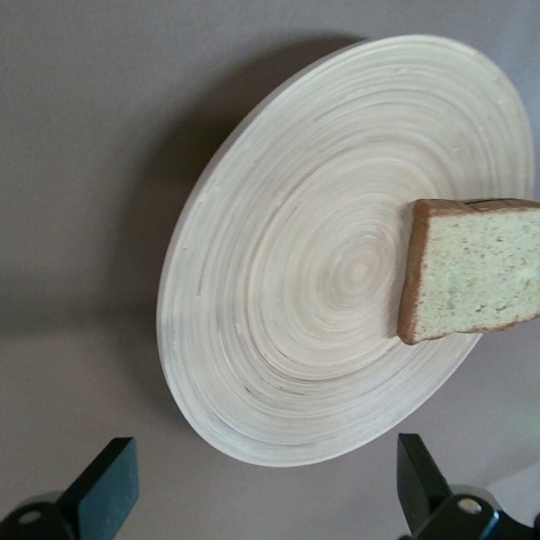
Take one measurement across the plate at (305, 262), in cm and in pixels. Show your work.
Actual span ≈ 28.2 cm
Edges: (259, 464), (420, 35)
Span in the image = √((420 - 259)² + (464 - 35)²) = 458 px
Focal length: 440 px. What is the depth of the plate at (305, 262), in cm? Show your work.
Depth = focal length × actual span / span in the image = 440 × 28.2 / 458 = 27.1 cm
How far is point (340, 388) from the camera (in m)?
0.352
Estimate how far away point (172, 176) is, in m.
0.230
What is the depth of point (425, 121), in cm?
27.3
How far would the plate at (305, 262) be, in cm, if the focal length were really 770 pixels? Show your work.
Depth = focal length × actual span / span in the image = 770 × 28.2 / 458 = 47.4 cm
